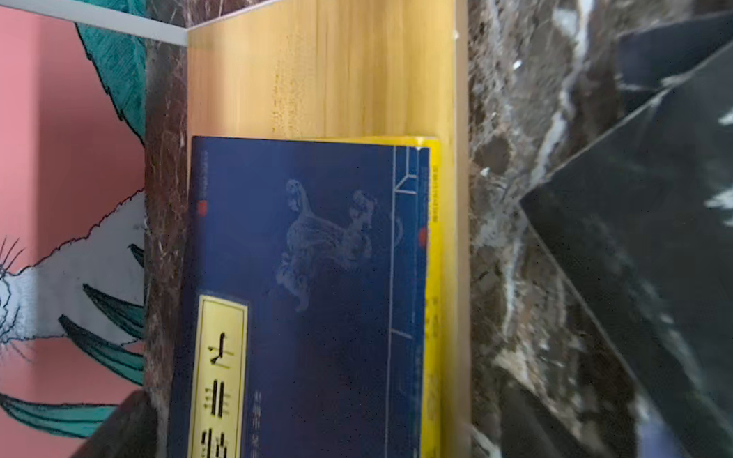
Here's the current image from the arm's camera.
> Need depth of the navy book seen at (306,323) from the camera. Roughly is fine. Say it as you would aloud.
Twenty-one centimetres
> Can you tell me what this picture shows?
A navy book with a yellow label lies on top of something yellow on a light wooden surface, with dark veined marble around it, a pink illustrated item on the left and dark, worn-looking flat objects on the right.
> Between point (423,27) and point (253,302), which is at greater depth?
Point (253,302)
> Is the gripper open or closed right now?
It looks open.
